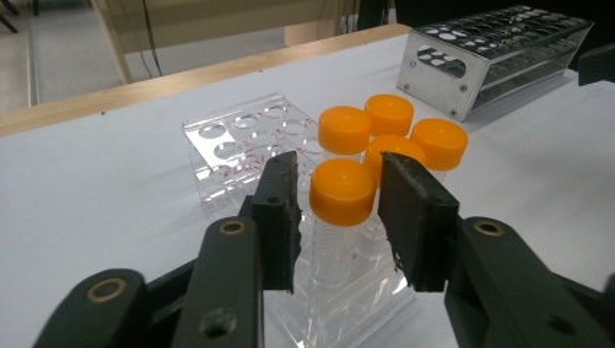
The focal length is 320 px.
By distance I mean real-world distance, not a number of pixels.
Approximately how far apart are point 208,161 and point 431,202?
14.2 cm

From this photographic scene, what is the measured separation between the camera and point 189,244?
0.22 meters

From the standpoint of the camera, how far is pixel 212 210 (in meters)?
0.24

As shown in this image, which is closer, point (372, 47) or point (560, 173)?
point (560, 173)

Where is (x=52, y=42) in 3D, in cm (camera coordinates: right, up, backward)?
(-189.9, 98.0, -233.2)

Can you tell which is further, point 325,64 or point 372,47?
point 372,47

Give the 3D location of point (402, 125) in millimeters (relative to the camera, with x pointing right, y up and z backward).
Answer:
(39, 20, -128)

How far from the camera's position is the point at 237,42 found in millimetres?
2422

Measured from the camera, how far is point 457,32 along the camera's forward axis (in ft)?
1.18

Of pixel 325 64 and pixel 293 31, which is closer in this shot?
pixel 325 64

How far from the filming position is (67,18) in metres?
2.80

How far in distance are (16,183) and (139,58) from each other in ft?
4.60

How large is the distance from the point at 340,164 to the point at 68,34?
10.679 feet

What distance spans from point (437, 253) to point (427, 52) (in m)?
0.37

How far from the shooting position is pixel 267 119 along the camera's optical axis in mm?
217

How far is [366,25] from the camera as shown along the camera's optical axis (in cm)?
151.0

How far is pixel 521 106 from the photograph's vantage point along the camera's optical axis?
0.38 m
